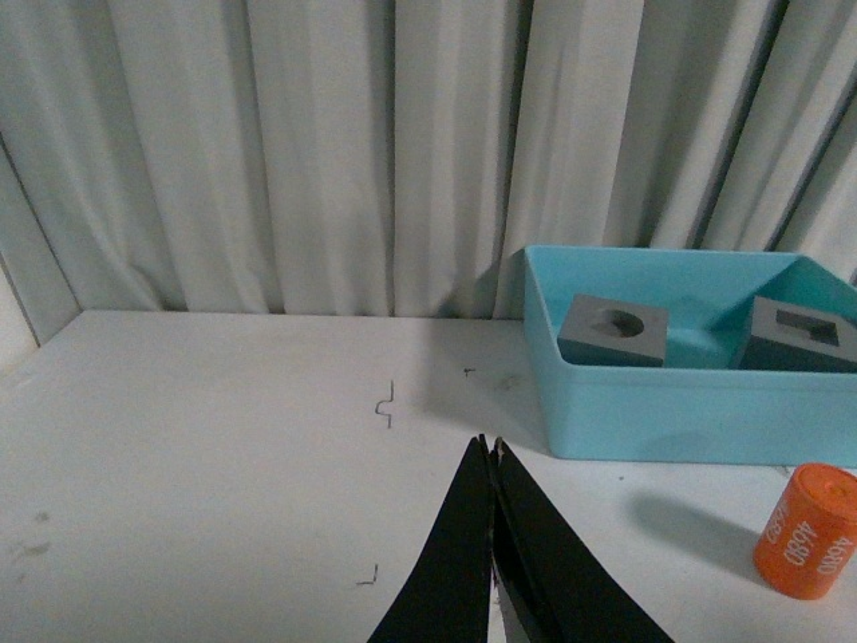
Q: Is the orange cylinder less than 0.2 m from the gripper's fingertips?
A: No.
